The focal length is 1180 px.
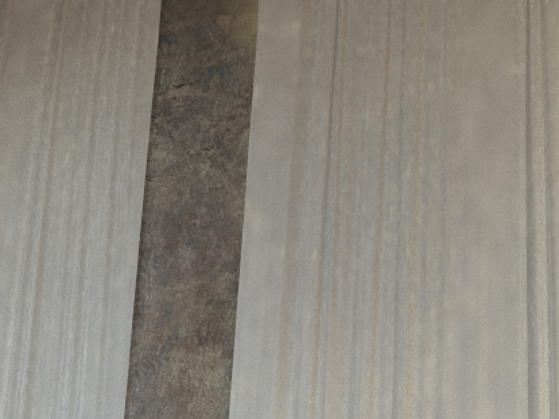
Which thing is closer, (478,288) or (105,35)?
(478,288)

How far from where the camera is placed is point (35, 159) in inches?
451

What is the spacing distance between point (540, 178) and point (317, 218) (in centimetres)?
201

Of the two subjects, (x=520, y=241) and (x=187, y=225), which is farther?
(x=187, y=225)

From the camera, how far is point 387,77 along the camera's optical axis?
36.9 feet

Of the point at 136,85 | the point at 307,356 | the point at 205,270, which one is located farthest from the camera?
the point at 136,85

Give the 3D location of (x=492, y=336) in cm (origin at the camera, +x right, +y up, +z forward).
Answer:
(180, -106, 990)

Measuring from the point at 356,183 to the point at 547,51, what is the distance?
2153 millimetres

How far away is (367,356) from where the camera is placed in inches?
393

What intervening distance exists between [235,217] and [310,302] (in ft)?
4.00

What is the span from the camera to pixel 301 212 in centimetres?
1083

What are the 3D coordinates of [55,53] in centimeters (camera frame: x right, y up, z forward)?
(-210, 145, 1202)

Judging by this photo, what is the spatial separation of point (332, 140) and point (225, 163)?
3.37ft

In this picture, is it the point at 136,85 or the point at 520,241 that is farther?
the point at 136,85

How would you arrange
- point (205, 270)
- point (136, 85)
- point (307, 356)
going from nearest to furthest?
point (307, 356) → point (205, 270) → point (136, 85)

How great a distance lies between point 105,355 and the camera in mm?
10519

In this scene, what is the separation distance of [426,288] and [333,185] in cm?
131

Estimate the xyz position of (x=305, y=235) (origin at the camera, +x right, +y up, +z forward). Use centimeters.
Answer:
(23, -23, 1071)

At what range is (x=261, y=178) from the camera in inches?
432

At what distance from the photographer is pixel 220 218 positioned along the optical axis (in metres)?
11.1

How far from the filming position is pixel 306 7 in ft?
38.4

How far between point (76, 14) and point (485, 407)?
5.63 meters

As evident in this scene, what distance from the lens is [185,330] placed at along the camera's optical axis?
1064 cm
